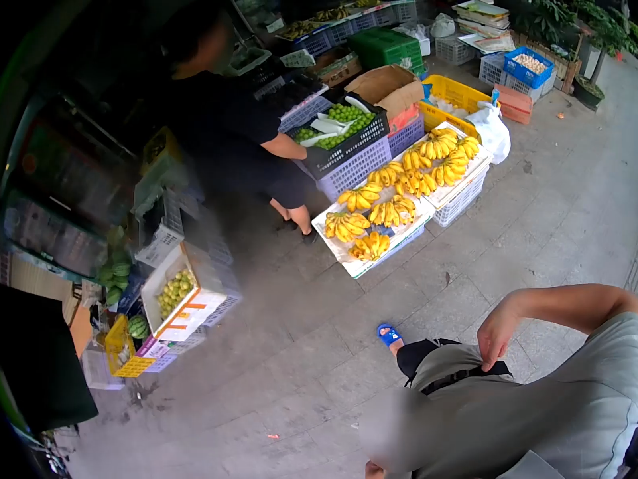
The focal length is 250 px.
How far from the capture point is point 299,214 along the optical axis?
4.933 feet

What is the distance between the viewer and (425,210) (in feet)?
4.029

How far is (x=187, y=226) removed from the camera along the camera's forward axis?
1587mm

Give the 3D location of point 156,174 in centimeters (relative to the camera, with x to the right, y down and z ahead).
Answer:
(-141.8, -55.8, 174.4)

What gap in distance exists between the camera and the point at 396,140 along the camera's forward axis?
154.5 centimetres

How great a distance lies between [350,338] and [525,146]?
1957 millimetres

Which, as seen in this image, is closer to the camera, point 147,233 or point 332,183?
point 332,183

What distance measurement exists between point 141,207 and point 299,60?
1586 mm

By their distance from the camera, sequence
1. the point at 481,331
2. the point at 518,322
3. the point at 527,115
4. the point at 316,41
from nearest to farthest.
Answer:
1. the point at 481,331
2. the point at 518,322
3. the point at 527,115
4. the point at 316,41

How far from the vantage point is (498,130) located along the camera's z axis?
3.925 feet

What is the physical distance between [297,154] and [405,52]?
1.337 m

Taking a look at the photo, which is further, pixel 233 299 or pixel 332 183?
pixel 233 299

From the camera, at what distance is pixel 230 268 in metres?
1.871

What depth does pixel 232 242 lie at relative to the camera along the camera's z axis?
6.497 ft

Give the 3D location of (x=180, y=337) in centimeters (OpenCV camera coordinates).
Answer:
(-98.9, 67.6, 143.7)

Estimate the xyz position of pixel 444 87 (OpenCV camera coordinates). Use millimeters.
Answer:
(999, -1261, 1541)

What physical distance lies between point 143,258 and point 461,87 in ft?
8.617

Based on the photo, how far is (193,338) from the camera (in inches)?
66.41

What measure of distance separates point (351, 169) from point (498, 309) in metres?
1.120

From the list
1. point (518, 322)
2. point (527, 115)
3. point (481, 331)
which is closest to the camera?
point (481, 331)

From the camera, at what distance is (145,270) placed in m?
1.580

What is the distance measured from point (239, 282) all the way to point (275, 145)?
1254 millimetres

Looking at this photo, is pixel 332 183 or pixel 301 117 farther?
pixel 301 117
